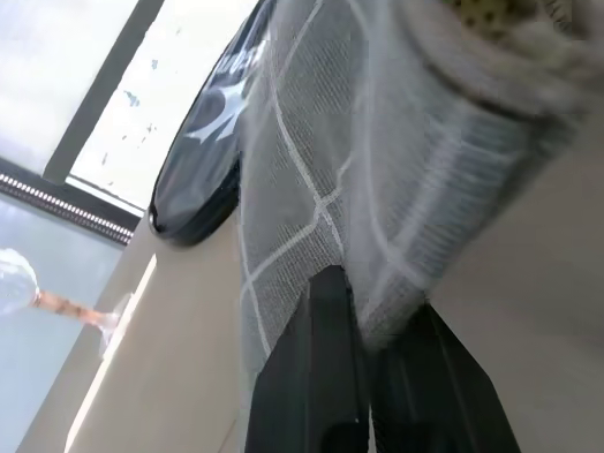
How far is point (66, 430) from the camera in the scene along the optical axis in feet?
1.437

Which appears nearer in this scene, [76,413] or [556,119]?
[556,119]

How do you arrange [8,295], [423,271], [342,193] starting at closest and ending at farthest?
[423,271] → [342,193] → [8,295]

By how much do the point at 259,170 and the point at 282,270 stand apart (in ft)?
0.096

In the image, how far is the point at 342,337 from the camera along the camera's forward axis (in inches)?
2.50

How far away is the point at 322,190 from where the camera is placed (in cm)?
10.9

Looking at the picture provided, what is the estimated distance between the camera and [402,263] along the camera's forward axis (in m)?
0.063

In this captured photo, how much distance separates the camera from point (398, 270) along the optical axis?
63 millimetres

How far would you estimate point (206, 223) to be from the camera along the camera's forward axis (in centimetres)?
37.3

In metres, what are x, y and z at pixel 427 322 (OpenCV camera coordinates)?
(0.019, 0.014, 0.067)

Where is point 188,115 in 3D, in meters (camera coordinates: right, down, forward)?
(-0.128, -0.125, 0.522)

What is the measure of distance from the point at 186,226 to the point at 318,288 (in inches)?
12.84

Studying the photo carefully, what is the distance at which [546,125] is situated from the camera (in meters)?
0.064

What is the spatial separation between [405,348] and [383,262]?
1.2 cm

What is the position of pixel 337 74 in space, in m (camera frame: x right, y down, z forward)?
(0.008, -0.037, 0.111)

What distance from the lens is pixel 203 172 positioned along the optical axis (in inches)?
15.84

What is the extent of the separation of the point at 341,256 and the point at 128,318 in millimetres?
398

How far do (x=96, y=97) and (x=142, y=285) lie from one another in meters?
0.429

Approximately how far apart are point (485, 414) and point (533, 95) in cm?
4.5

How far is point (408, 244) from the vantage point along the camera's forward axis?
0.062 metres

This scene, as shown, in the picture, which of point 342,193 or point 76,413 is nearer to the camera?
point 342,193

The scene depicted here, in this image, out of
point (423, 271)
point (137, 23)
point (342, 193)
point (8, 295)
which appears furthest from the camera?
point (137, 23)

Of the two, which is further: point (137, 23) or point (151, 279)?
point (137, 23)
